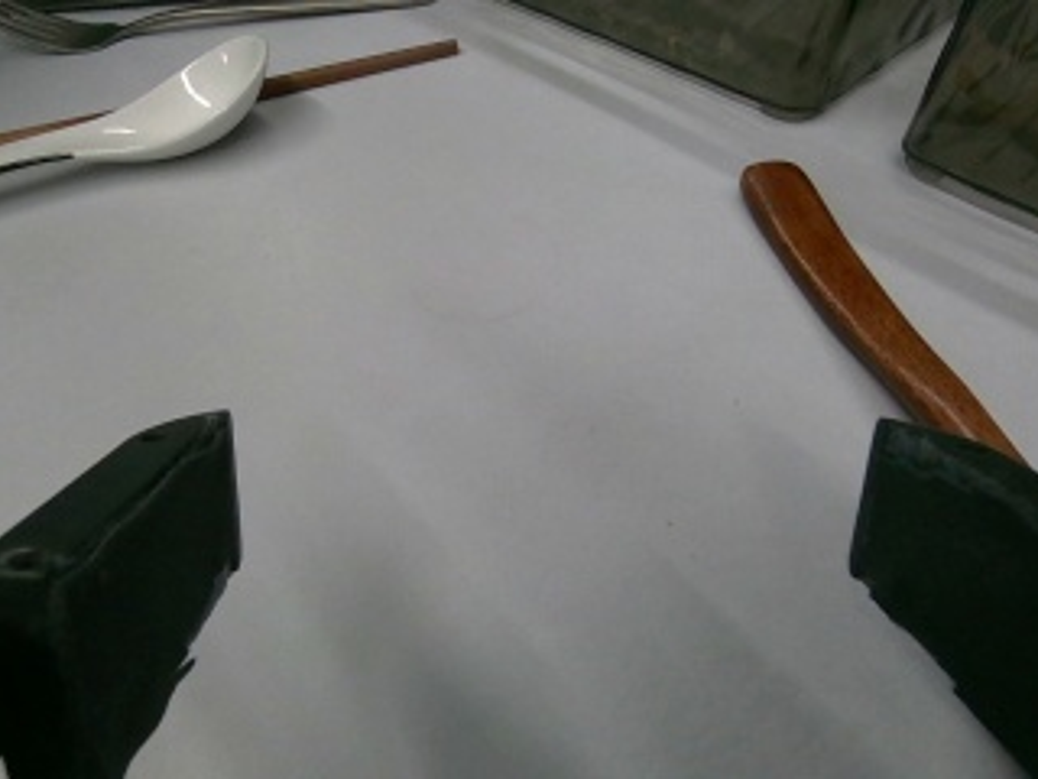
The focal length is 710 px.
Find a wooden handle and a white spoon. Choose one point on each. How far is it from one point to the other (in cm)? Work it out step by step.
Wooden handle: pixel (799, 228), depth ≈ 16.7 cm
White spoon: pixel (193, 105), depth ≈ 21.9 cm
Offset in the image plane ≈ 17.2 cm
Depth offset = 21.9 − 16.7 = 5.2 cm
Distance = √(offset in the image plane² + depth offset²) = √(17.2² + 5.2²) = 18.0 cm
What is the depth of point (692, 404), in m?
0.147
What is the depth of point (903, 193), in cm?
17.9
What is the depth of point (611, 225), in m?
0.183
